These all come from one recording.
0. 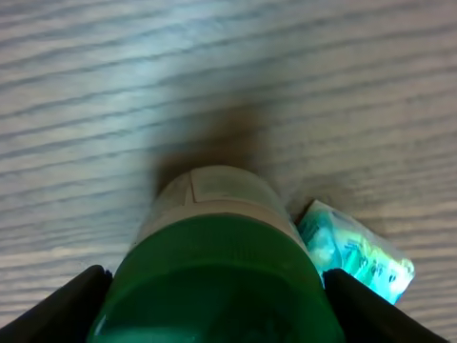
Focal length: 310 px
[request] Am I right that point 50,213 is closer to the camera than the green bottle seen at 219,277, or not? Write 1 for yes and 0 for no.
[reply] 0
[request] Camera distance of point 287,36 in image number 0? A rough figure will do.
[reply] 134 mm
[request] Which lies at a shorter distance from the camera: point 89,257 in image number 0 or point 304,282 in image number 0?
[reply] Point 304,282 in image number 0
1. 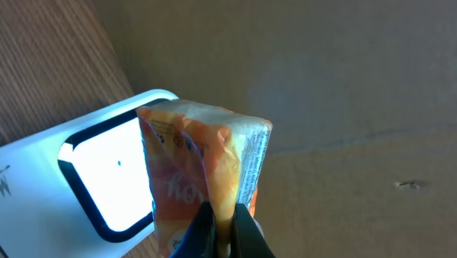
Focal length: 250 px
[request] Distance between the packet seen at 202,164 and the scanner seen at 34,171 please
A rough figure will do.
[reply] 106 mm
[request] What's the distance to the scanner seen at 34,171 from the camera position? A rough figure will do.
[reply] 132 mm
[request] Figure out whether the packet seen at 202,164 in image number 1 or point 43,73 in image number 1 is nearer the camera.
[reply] The packet seen at 202,164 in image number 1
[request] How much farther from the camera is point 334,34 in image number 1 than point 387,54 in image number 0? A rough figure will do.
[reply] 36 mm
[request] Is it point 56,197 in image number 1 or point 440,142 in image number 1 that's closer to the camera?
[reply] Point 56,197 in image number 1
